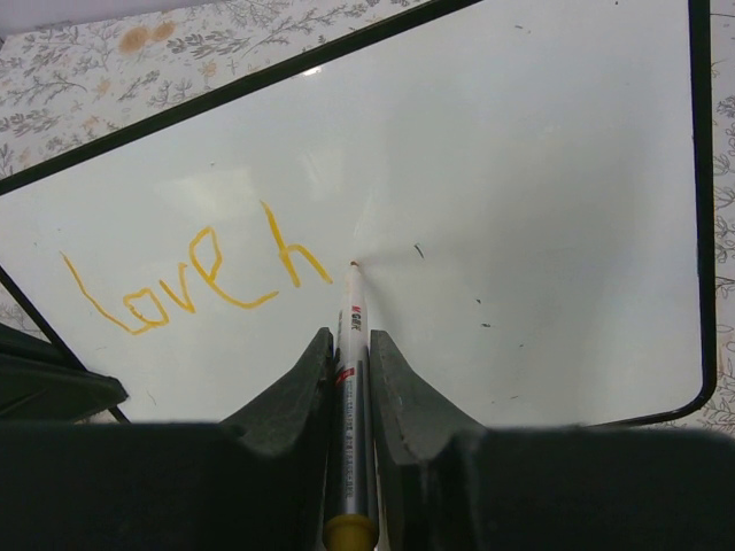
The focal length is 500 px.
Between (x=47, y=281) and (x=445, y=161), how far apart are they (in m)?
0.19

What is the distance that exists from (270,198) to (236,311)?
60mm

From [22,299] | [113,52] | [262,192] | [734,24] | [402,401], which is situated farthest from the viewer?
[113,52]

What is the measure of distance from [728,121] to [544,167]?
22.1cm

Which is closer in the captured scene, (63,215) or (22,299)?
(63,215)

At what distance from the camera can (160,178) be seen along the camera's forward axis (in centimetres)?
19.8

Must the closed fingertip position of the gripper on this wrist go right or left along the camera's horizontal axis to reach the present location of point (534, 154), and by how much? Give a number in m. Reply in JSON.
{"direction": "right", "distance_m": 0.065}

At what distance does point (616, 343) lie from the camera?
22.8 centimetres

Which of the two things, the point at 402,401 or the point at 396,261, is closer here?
the point at 402,401

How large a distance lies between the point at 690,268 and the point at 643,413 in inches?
3.59

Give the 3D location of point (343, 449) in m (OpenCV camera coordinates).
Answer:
(-0.005, 0.034, 0.097)

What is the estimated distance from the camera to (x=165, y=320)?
0.23m

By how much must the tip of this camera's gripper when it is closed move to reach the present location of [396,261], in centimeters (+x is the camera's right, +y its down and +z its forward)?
(1.6, -2.6, 5.8)

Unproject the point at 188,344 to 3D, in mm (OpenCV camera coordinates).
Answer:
(-87, 34, 240)

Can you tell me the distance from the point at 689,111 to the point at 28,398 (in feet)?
1.02

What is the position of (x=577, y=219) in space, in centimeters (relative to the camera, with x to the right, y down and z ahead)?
(8.1, -2.2, 19.3)

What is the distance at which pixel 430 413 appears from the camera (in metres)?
0.09

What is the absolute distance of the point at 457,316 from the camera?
219mm

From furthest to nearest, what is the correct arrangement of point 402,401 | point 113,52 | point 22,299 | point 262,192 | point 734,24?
point 113,52, point 734,24, point 22,299, point 262,192, point 402,401

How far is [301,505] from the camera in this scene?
6.3 centimetres

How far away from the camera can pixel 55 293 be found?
231 mm

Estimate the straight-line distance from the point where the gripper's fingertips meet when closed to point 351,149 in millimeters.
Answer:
76

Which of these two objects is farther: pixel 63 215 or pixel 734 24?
pixel 734 24

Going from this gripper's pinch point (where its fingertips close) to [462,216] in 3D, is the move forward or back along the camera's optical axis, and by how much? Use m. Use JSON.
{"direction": "forward", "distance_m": 0.046}

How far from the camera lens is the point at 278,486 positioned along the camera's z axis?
0.05 m

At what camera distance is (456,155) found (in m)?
0.18

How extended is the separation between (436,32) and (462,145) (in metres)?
0.04
